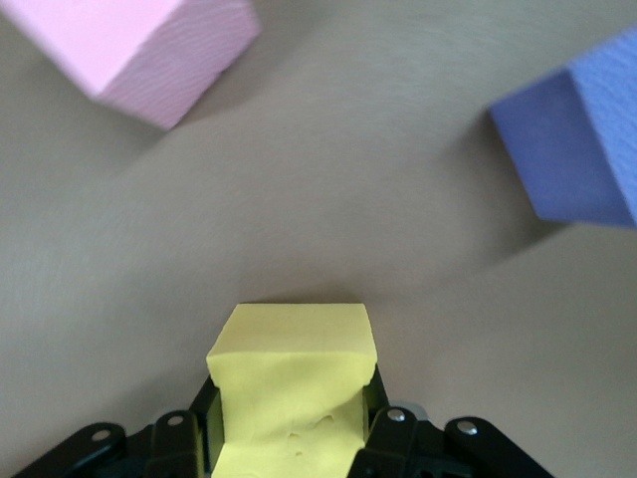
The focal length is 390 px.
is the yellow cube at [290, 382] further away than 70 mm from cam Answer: Yes.
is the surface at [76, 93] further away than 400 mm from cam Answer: No.
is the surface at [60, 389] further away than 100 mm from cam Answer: Yes.
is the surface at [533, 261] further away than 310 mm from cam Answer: No.
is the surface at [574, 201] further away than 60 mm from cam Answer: Yes.
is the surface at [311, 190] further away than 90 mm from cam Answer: Yes.
